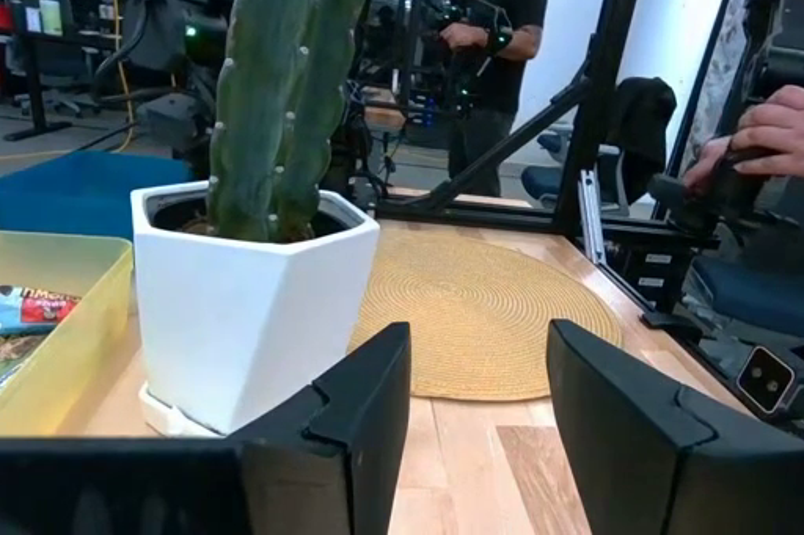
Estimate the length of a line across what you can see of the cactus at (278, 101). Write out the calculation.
True span ≈ 6.3 cm
Endpoints: (218, 91), (342, 112)
Span in the image = √((342 − 218)² + (112 − 91)²) = 126 px
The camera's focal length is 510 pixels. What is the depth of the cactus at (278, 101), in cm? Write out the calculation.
Distance from the camera = focal length × true span / span in the image = 510 × 6.3 / 126 = 25.5 cm
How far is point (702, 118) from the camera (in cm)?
299.2
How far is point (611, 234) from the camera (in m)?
0.807
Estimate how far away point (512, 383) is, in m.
0.433
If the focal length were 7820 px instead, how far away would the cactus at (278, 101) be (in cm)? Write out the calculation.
Distance from the camera = focal length × true span / span in the image = 7820 × 6.3 / 126 = 391.0 cm
